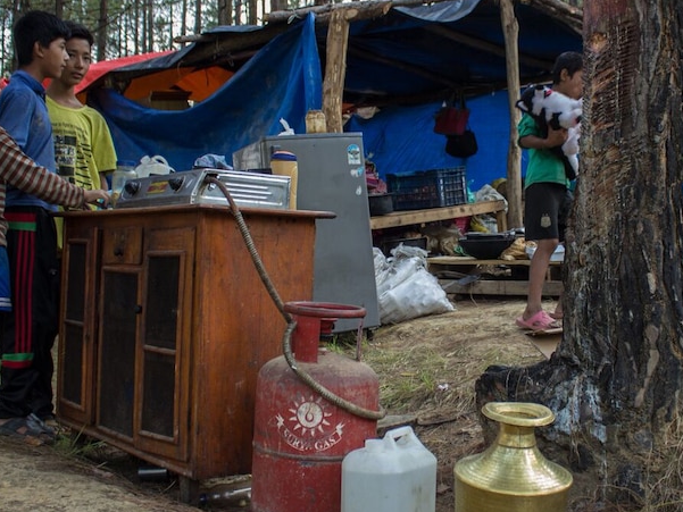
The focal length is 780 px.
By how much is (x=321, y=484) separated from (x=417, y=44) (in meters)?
8.17

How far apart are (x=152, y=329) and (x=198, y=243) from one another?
469 millimetres

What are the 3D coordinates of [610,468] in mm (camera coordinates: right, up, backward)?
(953, -754, -2787)

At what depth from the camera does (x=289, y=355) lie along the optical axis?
2664mm

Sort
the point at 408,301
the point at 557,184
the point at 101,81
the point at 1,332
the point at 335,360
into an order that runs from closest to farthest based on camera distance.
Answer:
the point at 335,360, the point at 1,332, the point at 557,184, the point at 408,301, the point at 101,81

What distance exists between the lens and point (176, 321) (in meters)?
2.92

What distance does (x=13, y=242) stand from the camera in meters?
3.60

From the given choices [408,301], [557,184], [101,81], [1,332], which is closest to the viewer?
[1,332]

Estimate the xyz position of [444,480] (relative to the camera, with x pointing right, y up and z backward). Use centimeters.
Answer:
(44, -97, -334)

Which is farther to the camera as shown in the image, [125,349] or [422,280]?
[422,280]

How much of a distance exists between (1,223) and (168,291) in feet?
3.30

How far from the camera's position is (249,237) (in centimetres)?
279

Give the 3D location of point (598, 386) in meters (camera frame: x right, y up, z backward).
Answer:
(0.94, -0.48, -2.87)

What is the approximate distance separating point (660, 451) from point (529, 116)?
2751mm

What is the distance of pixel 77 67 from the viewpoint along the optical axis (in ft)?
13.0

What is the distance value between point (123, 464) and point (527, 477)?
2089mm

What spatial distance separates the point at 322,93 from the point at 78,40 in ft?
12.6

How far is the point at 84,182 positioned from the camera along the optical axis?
13.4 feet

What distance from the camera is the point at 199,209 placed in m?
2.81

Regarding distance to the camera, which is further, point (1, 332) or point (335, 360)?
point (1, 332)

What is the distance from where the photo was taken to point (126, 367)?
3.25 m

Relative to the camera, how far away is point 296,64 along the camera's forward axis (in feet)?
25.4

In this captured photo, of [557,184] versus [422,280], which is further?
[422,280]
